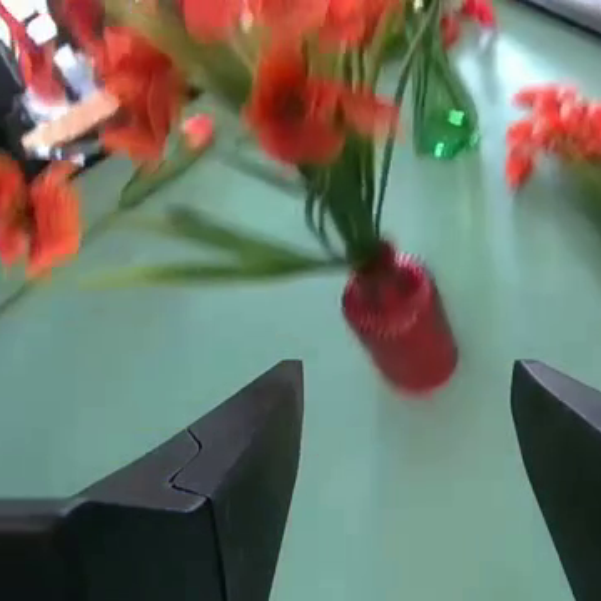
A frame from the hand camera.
Q: Is the arm lined up on the red vase, give or take 41 mm?
[A] No
[B] Yes
A: A
Q: How much more forward travel do the fingers need to be level with the red vase?
[A] 193 mm
[B] 108 mm
A: A
